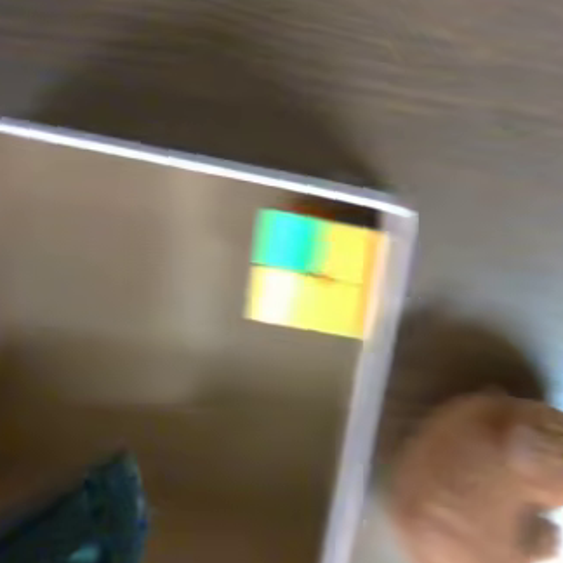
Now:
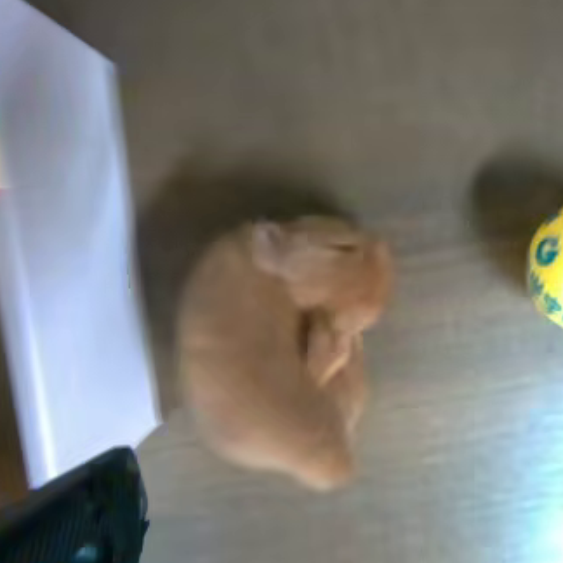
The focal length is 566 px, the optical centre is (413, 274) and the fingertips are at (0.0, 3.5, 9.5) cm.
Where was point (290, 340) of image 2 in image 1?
[510, 527]
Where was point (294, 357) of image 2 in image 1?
[513, 544]
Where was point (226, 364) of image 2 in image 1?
[462, 543]
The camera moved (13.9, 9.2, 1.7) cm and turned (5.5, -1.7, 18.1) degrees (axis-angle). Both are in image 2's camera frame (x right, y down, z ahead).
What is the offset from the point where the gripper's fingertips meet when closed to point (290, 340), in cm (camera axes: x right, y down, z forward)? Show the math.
In image 1: (510, 527)
Lens distortion: small
Without the rotation = (510, 527) rotated by (-5.5, 1.7, -18.1) degrees = (619, 548)
Disparity in x = 619 - 290 = 329 px
Pixels from centre = 619 - 413 = 206 px
Depth = (focal length * move right - pixels from centre * move ahead) / disparity = (566 * 13.9 - 206 * 1.7) / 329 = (7867.4 - 350.2) / 329 = 7517.2 / 329 = 22.8 cm
Right of the camera = (x - centre x) * depth / focal length = (290 - 413) * 22.8 / 566 = -5.0 cm
Down from the camera = (y - centre y) * depth / focal length = (340 - 274) * 22.8 / 566 = 2.7 cm
Offset = (right, down, depth) - fingertips = (-5.0, 2.7, 22.8) - (0.0, 3.5, 9.5) = (-5.0, -0.8, 13.3) cm
Is that point where the fingertips would close? no
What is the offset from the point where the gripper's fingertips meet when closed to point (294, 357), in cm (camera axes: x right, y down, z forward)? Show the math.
In image 1: (513, 544)
Lens distortion: small
Without the rotation = (513, 544) rotated by (-5.5, 1.7, -18.1) degrees = (628, 565)
Disparity in x = 628 - 294 = 334 px
Pixels from centre = 628 - 413 = 215 px
Depth = (focal length * move right - pixels from centre * move ahead) / disparity = (566 * 13.9 - 215 * 1.7) / 334 = (7867.4 - 365.5) / 334 = 7501.9 / 334 = 22.5 cm
Right of the camera = (x - centre x) * depth / focal length = (294 - 413) * 22.5 / 566 = -4.7 cm
Down from the camera = (y - centre y) * depth / focal length = (357 - 274) * 22.5 / 566 = 3.3 cm
Offset = (right, down, depth) - fingertips = (-4.7, 3.3, 22.5) - (0.0, 3.5, 9.5) = (-4.7, -0.2, 13.0) cm
Is that point where the fingertips would close? no
